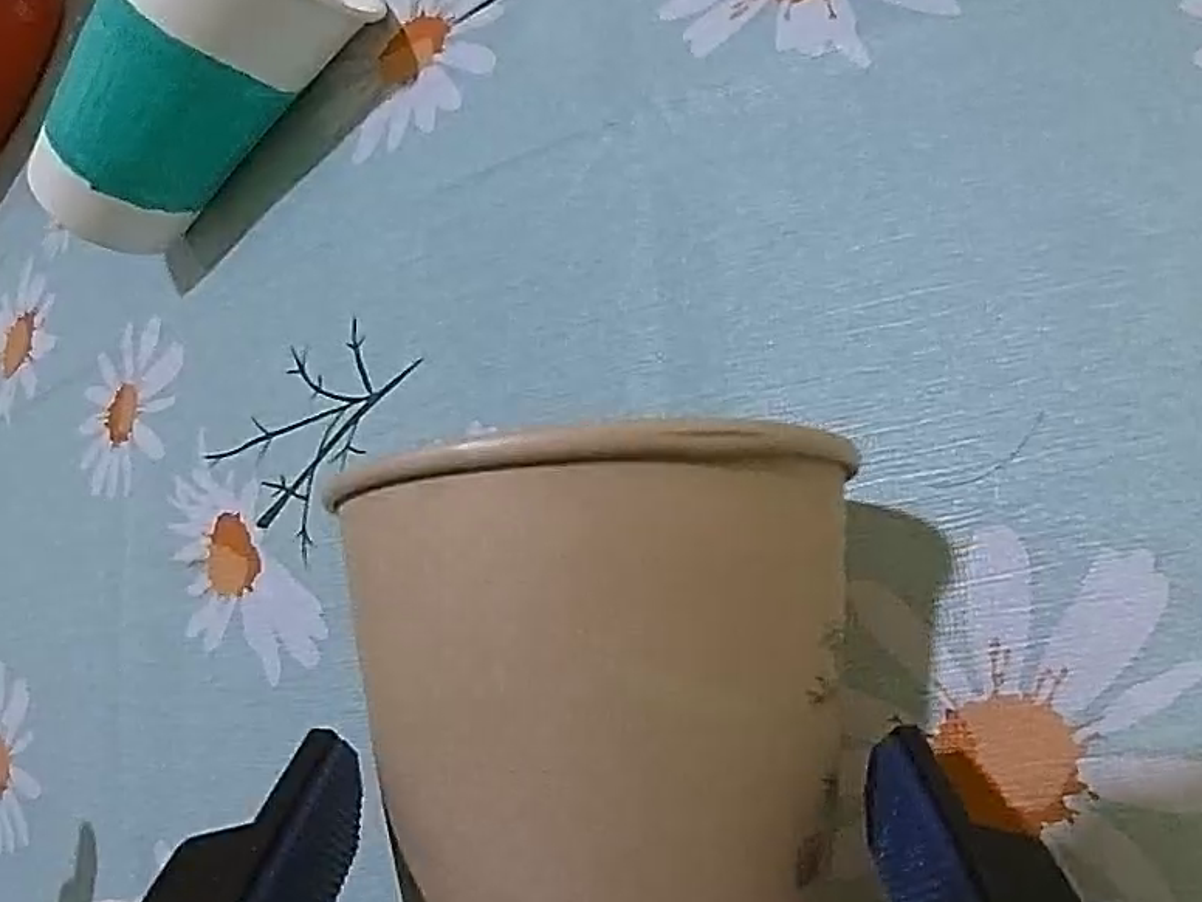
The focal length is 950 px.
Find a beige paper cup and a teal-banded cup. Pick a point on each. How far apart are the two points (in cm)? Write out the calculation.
Beige paper cup: at (595, 619), depth ≈ 9.1 cm
Teal-banded cup: at (216, 17), depth ≈ 18.4 cm
Difference across the image ≈ 15.2 cm
Depth difference = 18.4 - 9.1 = 9.3 cm
Total distance = √(difference across the image² + depth difference²) = √(15.2² + 9.3²) = 17.8 cm
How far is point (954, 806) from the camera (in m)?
0.094
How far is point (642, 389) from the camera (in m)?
0.165
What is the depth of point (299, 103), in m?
0.238
